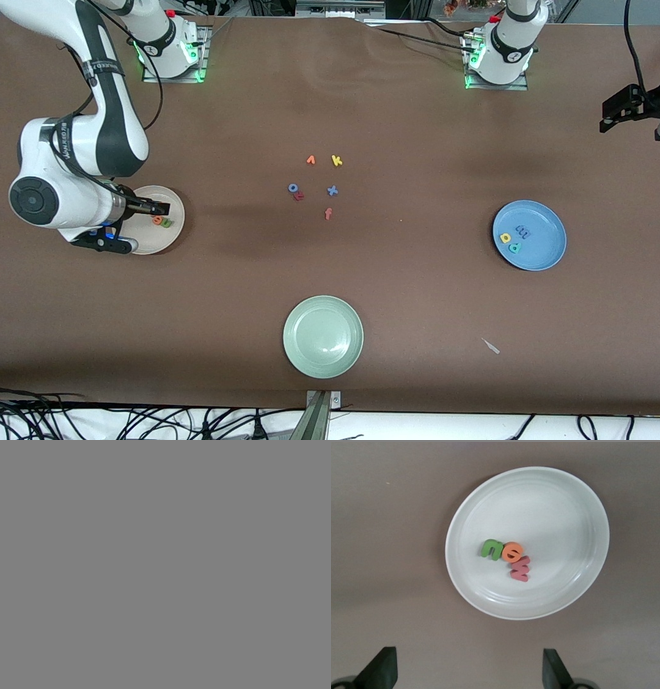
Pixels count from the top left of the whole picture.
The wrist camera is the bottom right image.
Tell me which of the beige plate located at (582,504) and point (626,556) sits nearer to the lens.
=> the beige plate located at (582,504)
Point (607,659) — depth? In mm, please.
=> 432 mm
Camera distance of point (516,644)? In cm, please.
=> 39.8 cm
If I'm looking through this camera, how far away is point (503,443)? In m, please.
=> 0.265 m
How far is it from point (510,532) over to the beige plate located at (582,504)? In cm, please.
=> 9.0 cm
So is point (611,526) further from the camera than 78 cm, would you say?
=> no
